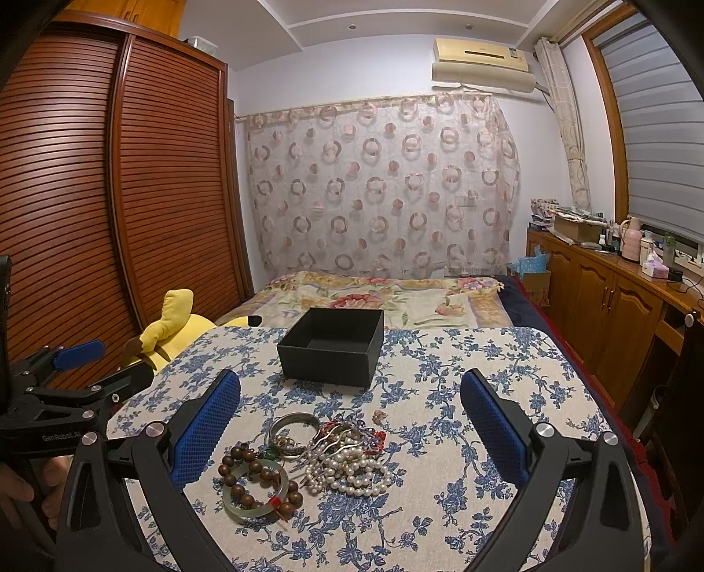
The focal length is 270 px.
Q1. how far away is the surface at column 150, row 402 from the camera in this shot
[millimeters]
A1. 316 millimeters.

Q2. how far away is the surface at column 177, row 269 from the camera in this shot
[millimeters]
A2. 973 millimeters.

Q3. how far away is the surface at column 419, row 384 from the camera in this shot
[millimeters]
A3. 342 millimeters.

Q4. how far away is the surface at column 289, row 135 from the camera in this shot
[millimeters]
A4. 1984 millimeters.

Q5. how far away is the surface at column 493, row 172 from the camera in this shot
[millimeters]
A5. 1776 millimeters.

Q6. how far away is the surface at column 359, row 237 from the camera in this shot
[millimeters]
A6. 2219 millimeters.

